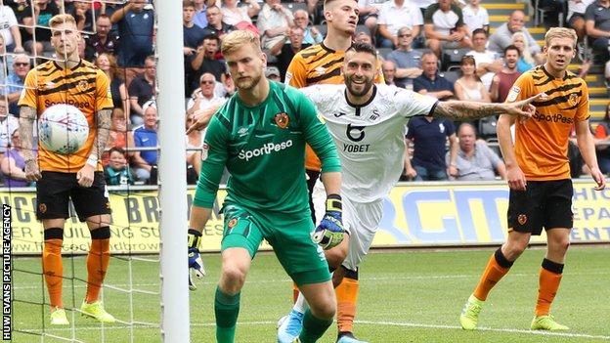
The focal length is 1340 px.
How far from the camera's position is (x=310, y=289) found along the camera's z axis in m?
8.52

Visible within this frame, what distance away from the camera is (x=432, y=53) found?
21.8 meters

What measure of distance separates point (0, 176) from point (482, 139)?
779cm

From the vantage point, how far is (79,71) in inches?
464

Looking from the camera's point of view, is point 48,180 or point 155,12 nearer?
point 155,12

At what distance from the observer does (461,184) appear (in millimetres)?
19594

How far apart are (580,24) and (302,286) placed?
55.4 ft

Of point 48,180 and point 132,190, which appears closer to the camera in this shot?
point 48,180

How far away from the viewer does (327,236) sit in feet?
26.5

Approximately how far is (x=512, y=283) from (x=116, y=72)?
18.0 ft

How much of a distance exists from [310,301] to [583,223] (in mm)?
11826

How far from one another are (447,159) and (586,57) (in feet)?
18.0

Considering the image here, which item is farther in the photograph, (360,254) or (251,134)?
(360,254)

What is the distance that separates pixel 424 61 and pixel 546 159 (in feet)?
33.5

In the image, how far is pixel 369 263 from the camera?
17719 millimetres

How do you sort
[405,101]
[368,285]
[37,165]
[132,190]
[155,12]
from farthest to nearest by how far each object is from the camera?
[132,190]
[368,285]
[37,165]
[405,101]
[155,12]

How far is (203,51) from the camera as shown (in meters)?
20.5

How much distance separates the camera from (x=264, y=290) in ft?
48.2

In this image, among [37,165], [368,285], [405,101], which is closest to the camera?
[405,101]

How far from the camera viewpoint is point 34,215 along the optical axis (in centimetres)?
1808

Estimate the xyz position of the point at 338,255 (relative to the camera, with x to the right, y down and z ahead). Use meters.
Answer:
(0.24, 0.60, 9.48)

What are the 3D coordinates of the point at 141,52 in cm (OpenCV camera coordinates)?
(-221, -161, 1805)

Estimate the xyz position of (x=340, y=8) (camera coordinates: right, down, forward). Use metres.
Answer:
(0.28, -1.29, 10.60)
